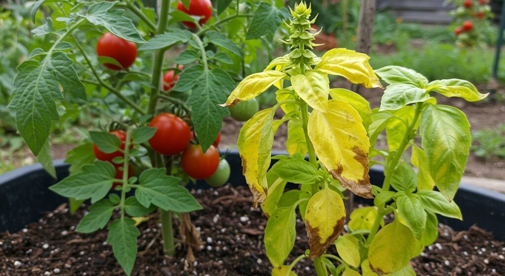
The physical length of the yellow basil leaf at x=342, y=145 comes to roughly 9.5 cm.
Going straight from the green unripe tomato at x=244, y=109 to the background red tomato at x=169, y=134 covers 11.9 cm.
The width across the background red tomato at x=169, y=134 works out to 5.4 cm.
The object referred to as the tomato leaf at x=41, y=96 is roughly 10.1 cm long.
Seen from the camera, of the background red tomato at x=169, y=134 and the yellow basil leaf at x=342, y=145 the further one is the background red tomato.
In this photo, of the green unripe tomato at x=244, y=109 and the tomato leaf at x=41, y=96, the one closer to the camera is the tomato leaf.
